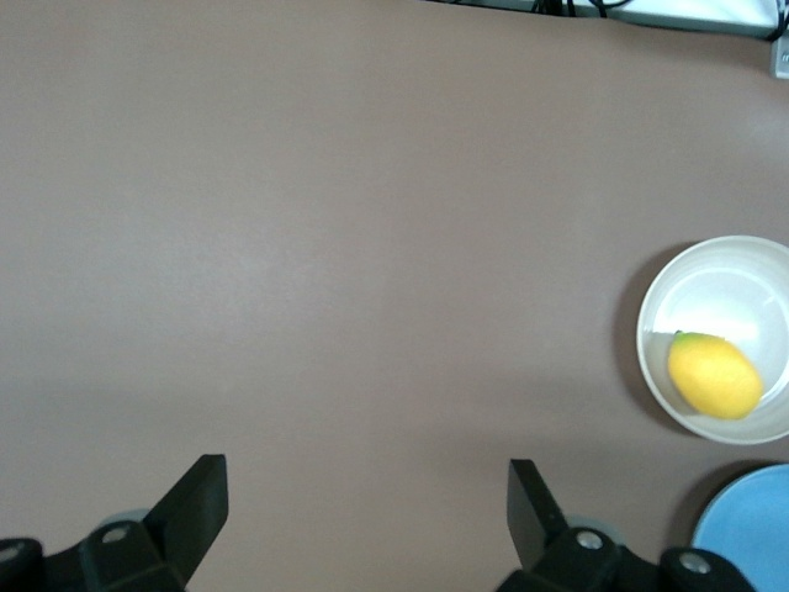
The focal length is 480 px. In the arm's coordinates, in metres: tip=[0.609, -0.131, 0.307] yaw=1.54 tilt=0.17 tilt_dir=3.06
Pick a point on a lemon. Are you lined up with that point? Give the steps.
Lemon: pixel (713, 375)
Spot straight below the gripper: (387, 391)
Error right in the picture ~ 0.295 m
Error up in the picture ~ 0.013 m
Picture right, in the arm's axes = (cos(yaw), sin(yaw)) = (cos(1.54), sin(1.54)) = (0.031, 1.000)
Picture up, in the arm's axes = (-sin(yaw), cos(yaw)) = (-1.000, 0.031)
Move = error right * picture right + error up * picture up = 0.295 * (0.031, 1.000) + 0.013 * (-1.000, 0.031) = (-0.004, 0.295) m
New position = tip + move = (0.609, -0.131) + (-0.004, 0.295) = (0.605, 0.164) m
Distance to move = sqrt((-0.004)**2 + 0.295**2) = 0.295 m
Lined up (within 0.02 m)? 0.295 >= 0.02, so no
